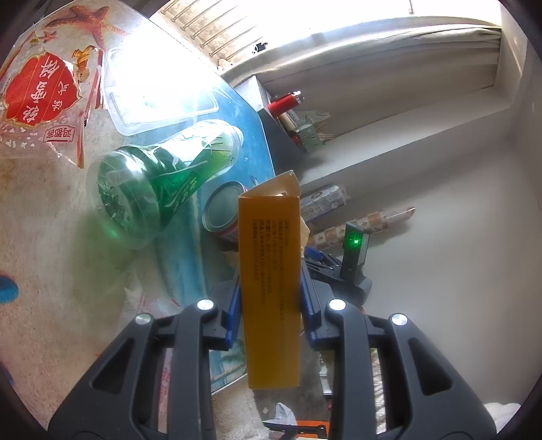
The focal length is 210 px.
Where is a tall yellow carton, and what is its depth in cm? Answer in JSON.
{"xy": [271, 291], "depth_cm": 9.4}
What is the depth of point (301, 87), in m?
1.112
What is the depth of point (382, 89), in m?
1.088
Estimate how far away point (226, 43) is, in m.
1.483
